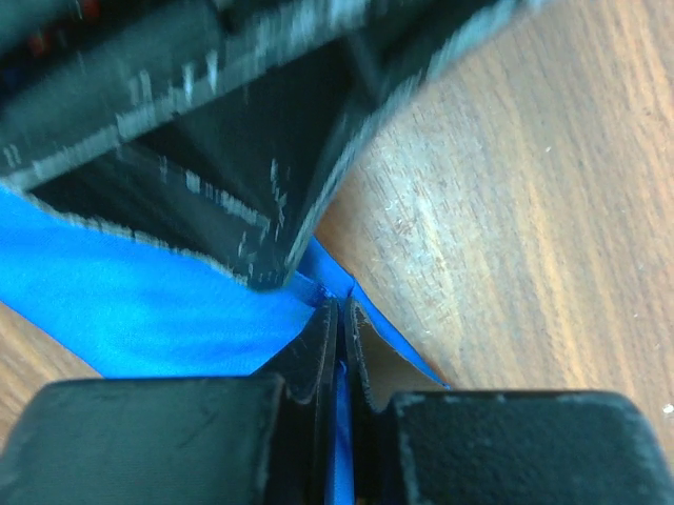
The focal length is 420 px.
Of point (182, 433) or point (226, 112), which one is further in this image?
point (226, 112)

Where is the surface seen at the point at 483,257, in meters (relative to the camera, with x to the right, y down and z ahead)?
(0.052, -0.001, 0.155)

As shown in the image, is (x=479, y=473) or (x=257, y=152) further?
(x=257, y=152)

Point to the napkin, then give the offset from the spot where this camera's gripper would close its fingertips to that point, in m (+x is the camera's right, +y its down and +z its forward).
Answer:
(147, 316), offset (-0.070, 0.003, 0.000)

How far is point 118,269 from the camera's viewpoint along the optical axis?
0.144 m

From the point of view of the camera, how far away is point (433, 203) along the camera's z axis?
0.149 meters

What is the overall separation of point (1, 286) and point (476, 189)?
0.170 metres

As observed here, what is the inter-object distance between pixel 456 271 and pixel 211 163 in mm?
102

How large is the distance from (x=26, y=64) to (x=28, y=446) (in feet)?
0.190

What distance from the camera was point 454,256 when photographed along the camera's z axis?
0.154 m

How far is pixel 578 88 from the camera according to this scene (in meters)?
0.141

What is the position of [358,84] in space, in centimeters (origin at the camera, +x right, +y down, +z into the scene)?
(0.2, -2.9, 6.9)

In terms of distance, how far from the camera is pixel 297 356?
9.3cm

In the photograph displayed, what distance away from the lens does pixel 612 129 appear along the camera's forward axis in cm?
14.6

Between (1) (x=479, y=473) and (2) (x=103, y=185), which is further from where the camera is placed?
(2) (x=103, y=185)

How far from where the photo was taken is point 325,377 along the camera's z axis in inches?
3.21

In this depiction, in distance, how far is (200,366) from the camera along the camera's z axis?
6.20 inches
